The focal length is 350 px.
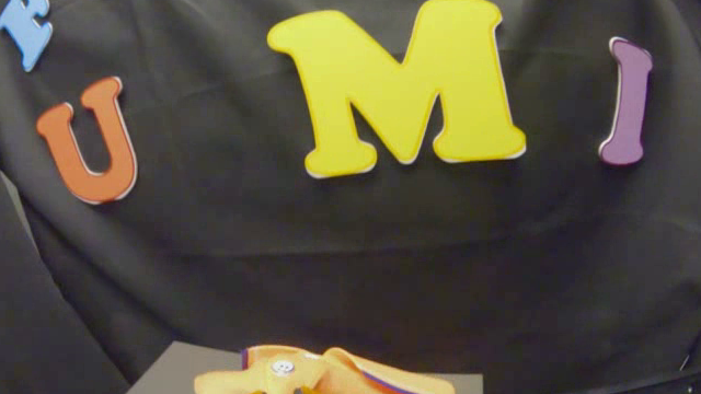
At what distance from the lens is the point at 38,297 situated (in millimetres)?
619

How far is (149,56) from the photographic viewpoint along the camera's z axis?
52.7 centimetres

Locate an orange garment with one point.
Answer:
(343, 391)

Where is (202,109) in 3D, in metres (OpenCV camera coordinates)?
(-0.250, -0.185, 0.566)

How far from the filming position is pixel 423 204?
0.611 meters

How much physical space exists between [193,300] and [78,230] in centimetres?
36.8

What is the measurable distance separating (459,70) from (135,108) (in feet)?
1.898

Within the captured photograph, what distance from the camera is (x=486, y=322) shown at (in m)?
0.721

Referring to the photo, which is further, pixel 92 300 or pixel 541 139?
pixel 92 300

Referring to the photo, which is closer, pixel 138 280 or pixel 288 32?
pixel 288 32

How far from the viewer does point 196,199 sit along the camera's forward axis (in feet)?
2.109

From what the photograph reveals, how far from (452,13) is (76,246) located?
1006 mm

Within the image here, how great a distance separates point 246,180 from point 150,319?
57.6 centimetres

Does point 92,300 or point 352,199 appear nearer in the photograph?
point 352,199

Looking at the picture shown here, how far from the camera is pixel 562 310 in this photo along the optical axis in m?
0.689

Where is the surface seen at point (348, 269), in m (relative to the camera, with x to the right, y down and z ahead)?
(-0.001, 0.163, 0.683)

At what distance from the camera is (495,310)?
0.705m

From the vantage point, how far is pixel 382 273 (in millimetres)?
681
